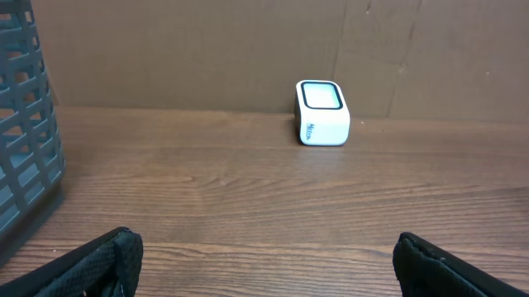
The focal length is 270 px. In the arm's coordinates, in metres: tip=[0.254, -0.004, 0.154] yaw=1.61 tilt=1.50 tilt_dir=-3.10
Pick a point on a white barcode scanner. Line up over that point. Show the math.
White barcode scanner: at (322, 112)
Spot straight below the gripper: below the picture
Error right in the picture ~ 0.106 m
Error up in the picture ~ 0.381 m
Picture right, in the arm's axes = (cos(yaw), sin(yaw)) = (cos(1.61), sin(1.61)) = (-0.039, 0.999)
Picture up, in the arm's axes = (-sin(yaw), cos(yaw)) = (-0.999, -0.039)
Move = error right * picture right + error up * picture up = 0.106 * (-0.039, 0.999) + 0.381 * (-0.999, -0.039) = (-0.385, 0.091) m
Goal = tip + move = (0.254, -0.004) + (-0.385, 0.091) = (-0.131, 0.087) m
Length of the move = sqrt((-0.385)**2 + 0.091**2) = 0.396 m
Lined up before the move (within 0.02 m)? 0.396 >= 0.02, so no
